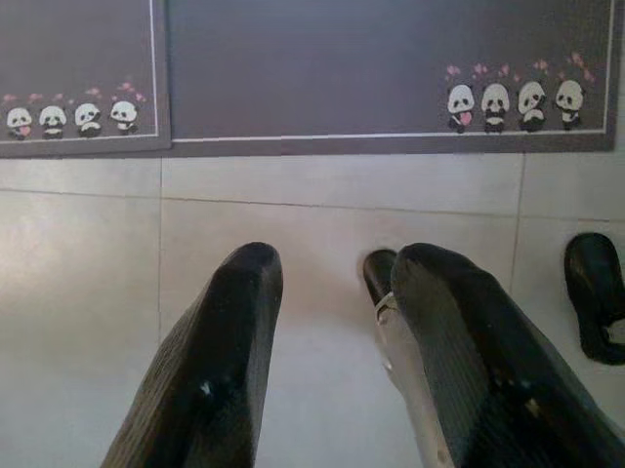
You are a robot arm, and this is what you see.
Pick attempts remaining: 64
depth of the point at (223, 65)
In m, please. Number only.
0.623
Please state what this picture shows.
The picture shows two dark gripper fingers pointing over a pale tiled floor, with grey panda-print mats ahead and a black shoe-like object to the right.
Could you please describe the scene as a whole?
Two black gripper fingers extend from the bottom of the view over a light tiled floor. Grey mats decorated with cartoon pandas lie across the top of the view. A black, shoe-like object rests at the right edge, and another dark object with a pale, elongated part is partly hidden behind the right finger.
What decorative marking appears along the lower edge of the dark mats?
Small cartoon pandas with pink accents are printed there, above a thin pale border line.
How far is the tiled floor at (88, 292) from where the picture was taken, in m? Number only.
0.709
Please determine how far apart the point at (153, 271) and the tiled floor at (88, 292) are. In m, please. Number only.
0.136
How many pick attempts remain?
64 pick attempts
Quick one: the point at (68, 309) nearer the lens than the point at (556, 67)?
No
